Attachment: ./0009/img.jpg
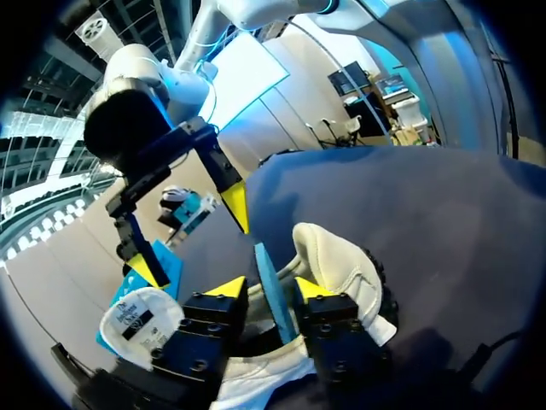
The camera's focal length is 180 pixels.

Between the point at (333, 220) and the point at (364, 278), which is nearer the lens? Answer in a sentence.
Out of the point at (364, 278) and the point at (333, 220), closest to the camera is the point at (364, 278).

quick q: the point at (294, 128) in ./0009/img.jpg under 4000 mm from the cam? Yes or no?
yes

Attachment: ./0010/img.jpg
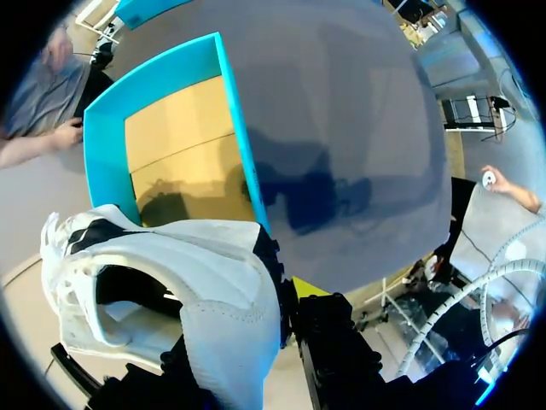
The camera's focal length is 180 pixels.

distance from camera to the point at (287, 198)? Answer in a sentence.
The point at (287, 198) has a depth from the camera of 366 mm.

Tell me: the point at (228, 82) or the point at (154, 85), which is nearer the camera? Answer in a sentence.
Out of the point at (228, 82) and the point at (154, 85), closest to the camera is the point at (228, 82).

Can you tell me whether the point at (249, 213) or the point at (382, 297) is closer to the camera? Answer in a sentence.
Depth-wise, of the point at (249, 213) and the point at (382, 297), the nearer is the point at (249, 213).

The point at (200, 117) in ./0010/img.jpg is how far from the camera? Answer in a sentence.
Looking through the camera, the point at (200, 117) in ./0010/img.jpg is about 314 mm away.

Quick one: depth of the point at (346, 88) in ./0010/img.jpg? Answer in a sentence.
The point at (346, 88) in ./0010/img.jpg is at a depth of 321 mm.

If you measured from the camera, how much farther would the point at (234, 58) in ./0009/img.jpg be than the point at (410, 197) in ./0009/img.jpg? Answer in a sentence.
The front-to-back separation from the point at (410, 197) in ./0009/img.jpg back to the point at (234, 58) in ./0009/img.jpg is 1090 mm.

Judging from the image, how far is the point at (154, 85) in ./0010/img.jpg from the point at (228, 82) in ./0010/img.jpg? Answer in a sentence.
The 3D distance between the point at (154, 85) in ./0010/img.jpg and the point at (228, 82) in ./0010/img.jpg comes to 203 mm.

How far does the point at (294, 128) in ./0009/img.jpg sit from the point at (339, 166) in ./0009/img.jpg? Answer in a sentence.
Between the point at (339, 166) in ./0009/img.jpg and the point at (294, 128) in ./0009/img.jpg, the distance is 1935 mm.

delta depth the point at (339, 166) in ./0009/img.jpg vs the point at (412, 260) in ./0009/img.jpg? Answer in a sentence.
The depth gap between the point at (412, 260) in ./0009/img.jpg and the farther point at (339, 166) in ./0009/img.jpg is 257 mm.

